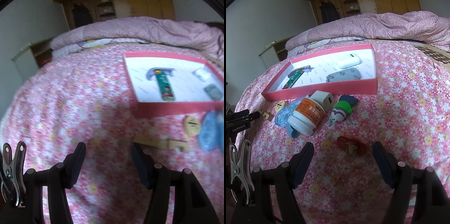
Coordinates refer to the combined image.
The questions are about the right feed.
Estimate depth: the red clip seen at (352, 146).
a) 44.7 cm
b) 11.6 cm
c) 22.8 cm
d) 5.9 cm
b
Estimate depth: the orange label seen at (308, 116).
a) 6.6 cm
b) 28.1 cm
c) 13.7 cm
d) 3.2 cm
c
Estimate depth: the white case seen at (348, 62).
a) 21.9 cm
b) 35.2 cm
a
